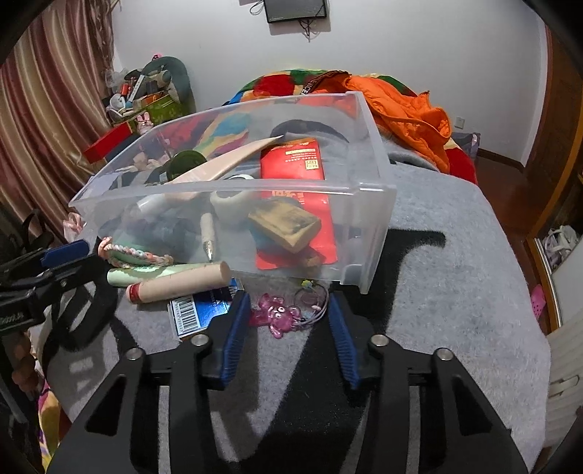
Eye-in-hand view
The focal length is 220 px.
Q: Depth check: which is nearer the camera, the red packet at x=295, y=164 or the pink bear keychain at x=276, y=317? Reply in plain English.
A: The pink bear keychain, by the look of it.
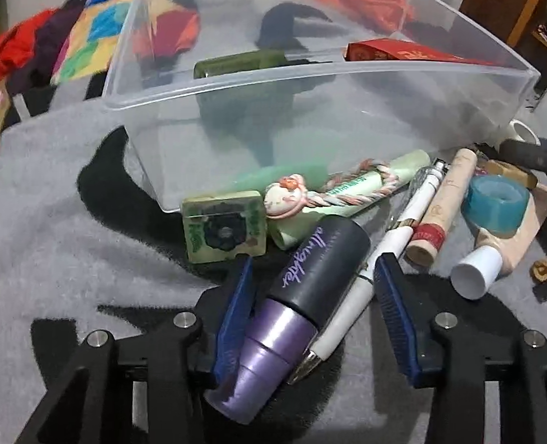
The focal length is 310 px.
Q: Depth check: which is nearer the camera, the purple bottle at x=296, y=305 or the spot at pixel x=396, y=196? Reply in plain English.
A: The purple bottle at x=296, y=305, by the look of it.
